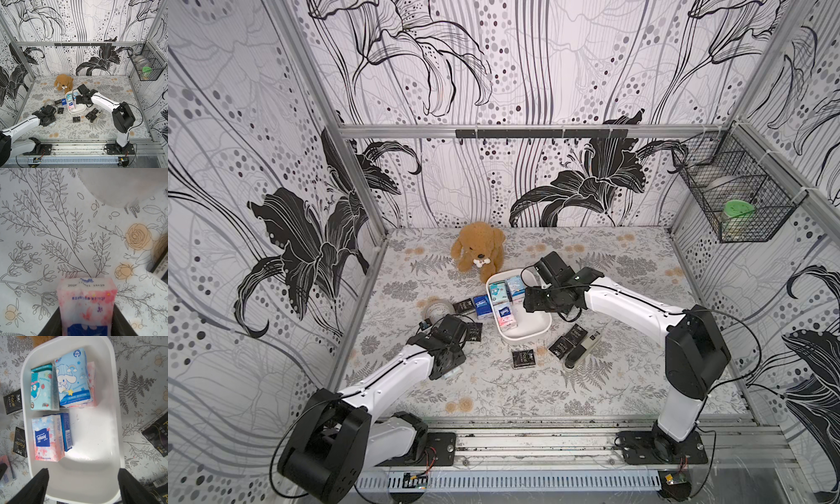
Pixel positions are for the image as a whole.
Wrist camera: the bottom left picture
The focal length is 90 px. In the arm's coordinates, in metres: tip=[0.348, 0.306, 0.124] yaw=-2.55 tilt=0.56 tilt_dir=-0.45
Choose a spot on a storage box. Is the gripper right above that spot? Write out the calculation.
Storage box: at (95, 430)
Going straight down, the gripper lands at: (99, 447)
Offset right in the image ≈ -0.007 m
Offset up in the image ≈ 0.032 m
Image right, in the arm's axes = (cos(yaw), sin(yaw)) = (cos(-2.55), sin(-2.55)) = (-0.830, -0.558)
Image up, in the arm's axes = (-sin(yaw), cos(yaw)) = (0.558, -0.830)
Move = offset right × image right + offset up × image up = -0.007 × (-0.830, -0.558) + 0.032 × (0.558, -0.830) = (0.024, -0.023) m
New position = tip + move = (0.348, 0.306) + (0.024, -0.023) = (0.372, 0.283) m
Length of the move = √(0.024² + (-0.023)²) = 0.033 m
Lined up (within 0.02 m)? 0.033 ≥ 0.02, so no
